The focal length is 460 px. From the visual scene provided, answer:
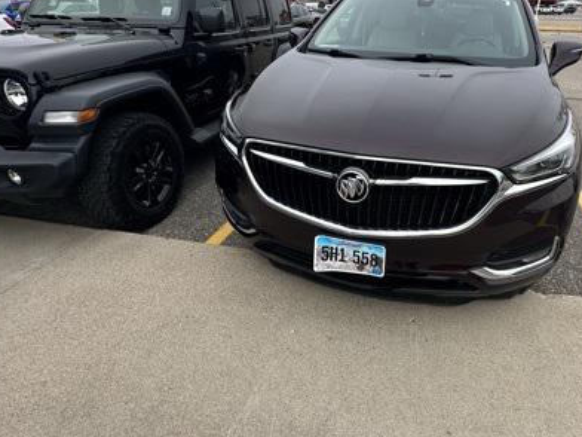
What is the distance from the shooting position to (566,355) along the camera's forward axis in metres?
2.08

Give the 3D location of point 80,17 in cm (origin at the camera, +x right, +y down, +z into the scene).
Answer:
(-180, -177, 424)

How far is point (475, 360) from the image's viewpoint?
2117 millimetres

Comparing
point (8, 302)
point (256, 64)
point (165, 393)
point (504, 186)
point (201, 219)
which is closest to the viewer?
point (504, 186)

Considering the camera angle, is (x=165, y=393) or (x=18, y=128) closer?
(x=165, y=393)

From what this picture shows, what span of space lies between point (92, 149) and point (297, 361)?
1873mm

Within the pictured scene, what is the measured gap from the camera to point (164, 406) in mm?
2075

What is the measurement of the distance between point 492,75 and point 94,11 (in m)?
3.49

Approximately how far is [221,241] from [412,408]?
1775 millimetres

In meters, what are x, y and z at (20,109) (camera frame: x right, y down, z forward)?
(-1.53, -0.64, 2.89)

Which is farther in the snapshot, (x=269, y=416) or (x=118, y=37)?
(x=118, y=37)

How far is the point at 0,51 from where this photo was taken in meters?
3.08

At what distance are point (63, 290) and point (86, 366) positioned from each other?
2.30 feet

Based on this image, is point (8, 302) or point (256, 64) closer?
point (8, 302)

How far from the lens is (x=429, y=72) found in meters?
2.54

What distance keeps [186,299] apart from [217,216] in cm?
105

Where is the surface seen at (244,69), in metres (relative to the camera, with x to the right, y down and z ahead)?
(-0.46, -1.54, 4.78)

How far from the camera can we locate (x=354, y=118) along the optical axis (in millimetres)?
2108

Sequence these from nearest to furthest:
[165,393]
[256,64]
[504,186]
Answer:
[504,186] < [165,393] < [256,64]

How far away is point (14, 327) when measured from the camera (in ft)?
8.57

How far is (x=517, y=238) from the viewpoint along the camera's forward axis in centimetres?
188

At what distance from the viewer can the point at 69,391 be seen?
220 centimetres

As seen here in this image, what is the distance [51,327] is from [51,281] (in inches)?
17.7
